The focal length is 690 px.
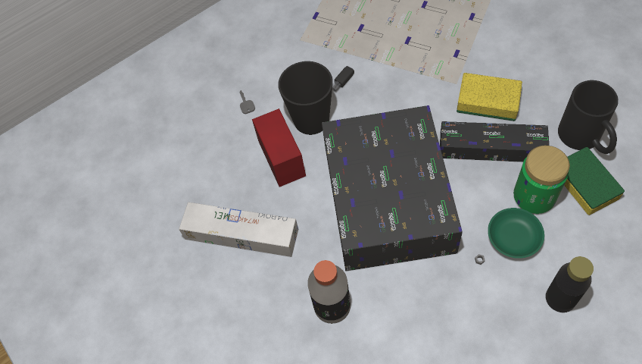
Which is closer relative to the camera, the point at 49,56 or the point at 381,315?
the point at 381,315

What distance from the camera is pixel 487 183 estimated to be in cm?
108.3

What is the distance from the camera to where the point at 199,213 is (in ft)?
3.46

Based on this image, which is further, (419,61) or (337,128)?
(419,61)

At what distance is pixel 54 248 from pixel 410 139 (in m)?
0.59

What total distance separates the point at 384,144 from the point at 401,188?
0.08 metres

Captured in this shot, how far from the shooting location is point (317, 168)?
1122 millimetres

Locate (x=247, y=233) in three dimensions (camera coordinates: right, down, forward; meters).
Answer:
(-0.111, 0.078, 1.031)

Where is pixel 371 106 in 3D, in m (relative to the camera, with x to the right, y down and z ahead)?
(0.086, -0.129, 1.173)

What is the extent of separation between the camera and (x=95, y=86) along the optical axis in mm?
1243

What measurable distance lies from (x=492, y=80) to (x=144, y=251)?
2.068 feet

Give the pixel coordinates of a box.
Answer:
(239, 229)

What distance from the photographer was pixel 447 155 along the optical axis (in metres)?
1.10

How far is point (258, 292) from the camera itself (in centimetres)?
102.6

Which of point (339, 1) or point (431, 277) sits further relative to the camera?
point (339, 1)

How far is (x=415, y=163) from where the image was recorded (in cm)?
102.2

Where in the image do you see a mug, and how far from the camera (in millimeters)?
(586, 125), 1040 millimeters

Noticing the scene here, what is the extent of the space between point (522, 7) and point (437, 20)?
15.8 cm

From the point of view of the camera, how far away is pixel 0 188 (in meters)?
1.15
